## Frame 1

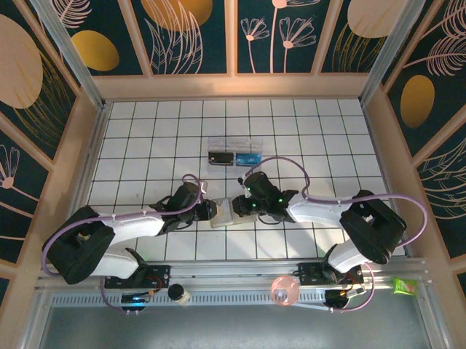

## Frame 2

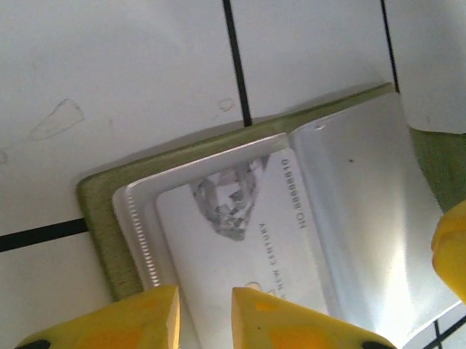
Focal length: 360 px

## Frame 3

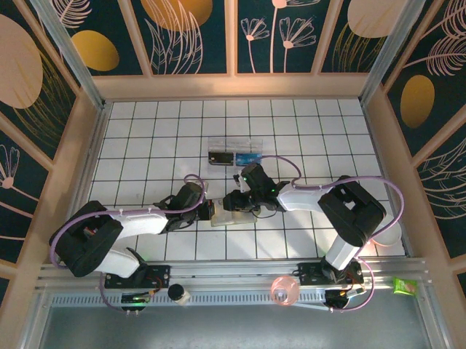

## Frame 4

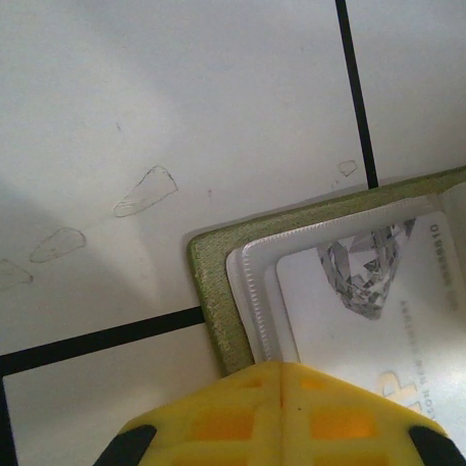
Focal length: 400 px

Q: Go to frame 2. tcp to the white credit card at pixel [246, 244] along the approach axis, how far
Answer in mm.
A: About 24 mm
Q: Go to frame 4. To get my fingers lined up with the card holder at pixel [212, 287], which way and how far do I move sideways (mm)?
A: Left 15 mm
